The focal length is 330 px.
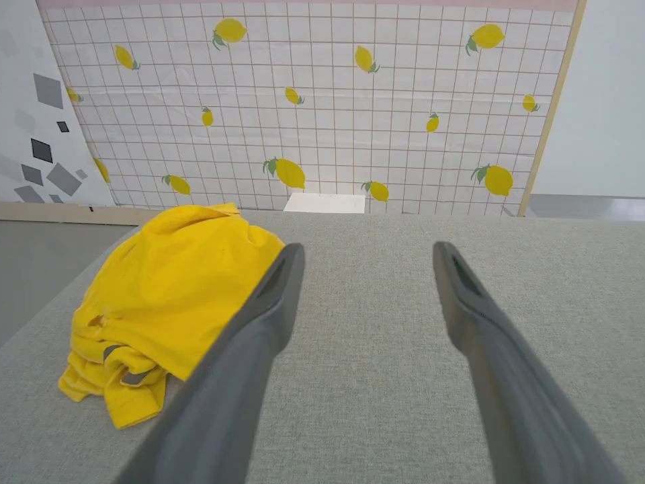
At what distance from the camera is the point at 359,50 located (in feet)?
2.36

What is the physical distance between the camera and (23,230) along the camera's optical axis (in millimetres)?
1152

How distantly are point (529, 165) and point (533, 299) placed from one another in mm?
697

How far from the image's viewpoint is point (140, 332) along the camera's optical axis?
224 mm

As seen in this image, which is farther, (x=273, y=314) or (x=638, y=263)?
(x=638, y=263)

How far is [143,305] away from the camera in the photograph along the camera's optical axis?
8.97 inches

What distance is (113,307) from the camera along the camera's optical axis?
237 millimetres

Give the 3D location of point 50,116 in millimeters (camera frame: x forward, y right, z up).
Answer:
(923, -741, 342)

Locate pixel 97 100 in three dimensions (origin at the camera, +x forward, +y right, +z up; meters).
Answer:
(0.879, -0.585, 0.369)

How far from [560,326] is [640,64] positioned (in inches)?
40.33

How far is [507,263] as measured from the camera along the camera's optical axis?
0.32 metres

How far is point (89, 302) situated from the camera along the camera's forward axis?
251mm

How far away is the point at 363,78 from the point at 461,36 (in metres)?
0.23

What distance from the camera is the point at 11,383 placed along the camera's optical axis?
261mm

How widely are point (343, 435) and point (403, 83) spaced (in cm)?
75.7

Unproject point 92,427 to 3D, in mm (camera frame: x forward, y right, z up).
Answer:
(223, -148, -120)

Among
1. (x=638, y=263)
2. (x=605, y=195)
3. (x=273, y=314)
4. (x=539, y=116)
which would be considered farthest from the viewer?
(x=605, y=195)

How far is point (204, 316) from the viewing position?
0.22m

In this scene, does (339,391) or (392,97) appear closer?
(339,391)

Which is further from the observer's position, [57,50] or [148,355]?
[57,50]

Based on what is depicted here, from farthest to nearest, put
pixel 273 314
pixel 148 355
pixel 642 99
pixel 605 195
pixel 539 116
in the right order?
pixel 605 195
pixel 642 99
pixel 539 116
pixel 148 355
pixel 273 314

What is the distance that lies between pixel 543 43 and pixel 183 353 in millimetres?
887

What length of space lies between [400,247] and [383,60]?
22.34 inches
